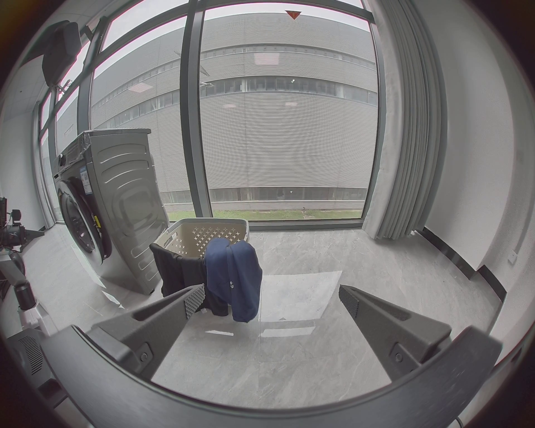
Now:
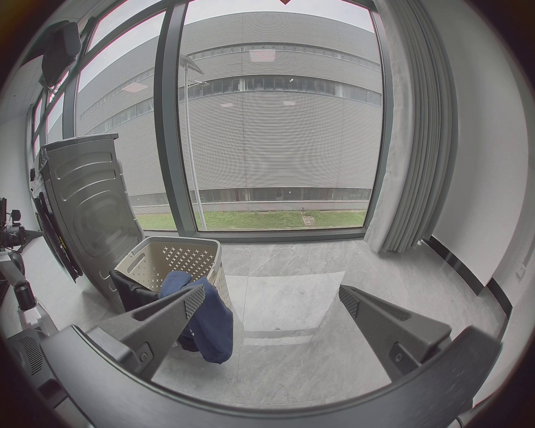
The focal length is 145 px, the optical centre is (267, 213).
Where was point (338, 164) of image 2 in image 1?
[339, 162]
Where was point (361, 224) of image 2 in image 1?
[359, 216]
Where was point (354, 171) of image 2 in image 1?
[352, 168]
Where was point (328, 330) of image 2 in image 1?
[334, 297]
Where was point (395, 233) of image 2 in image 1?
[389, 222]
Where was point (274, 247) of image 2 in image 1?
[283, 234]
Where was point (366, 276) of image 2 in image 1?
[364, 257]
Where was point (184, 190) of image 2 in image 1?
[203, 183]
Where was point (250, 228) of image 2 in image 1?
[261, 218]
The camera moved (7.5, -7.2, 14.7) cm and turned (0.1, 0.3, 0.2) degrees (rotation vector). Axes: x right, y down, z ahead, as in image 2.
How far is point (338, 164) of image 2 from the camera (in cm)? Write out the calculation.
In image 1: (339, 162)
Lens distortion: too large to triangulate
Estimated depth ≈ 92.1 cm
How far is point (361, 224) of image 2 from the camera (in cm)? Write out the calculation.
In image 1: (359, 216)
Lens distortion: too large to triangulate
Estimated depth ≈ 113.9 cm
